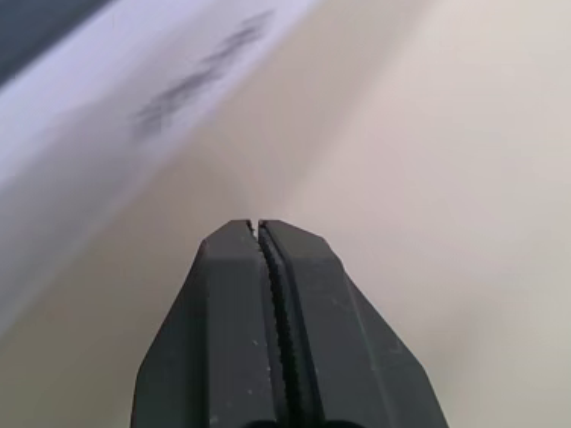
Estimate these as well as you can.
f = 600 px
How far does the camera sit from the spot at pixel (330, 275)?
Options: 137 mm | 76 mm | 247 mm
76 mm
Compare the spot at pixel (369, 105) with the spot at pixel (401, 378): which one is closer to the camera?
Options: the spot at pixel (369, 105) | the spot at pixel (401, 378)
the spot at pixel (401, 378)
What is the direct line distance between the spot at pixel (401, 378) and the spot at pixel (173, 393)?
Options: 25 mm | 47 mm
25 mm
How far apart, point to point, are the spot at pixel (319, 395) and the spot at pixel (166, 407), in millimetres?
16 mm
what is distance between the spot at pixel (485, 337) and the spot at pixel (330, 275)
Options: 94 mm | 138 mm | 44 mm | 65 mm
65 mm
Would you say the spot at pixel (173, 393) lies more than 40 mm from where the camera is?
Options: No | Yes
Yes
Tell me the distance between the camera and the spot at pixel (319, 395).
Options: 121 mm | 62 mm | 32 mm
62 mm
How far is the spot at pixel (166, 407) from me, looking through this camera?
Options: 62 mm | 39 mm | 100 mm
62 mm
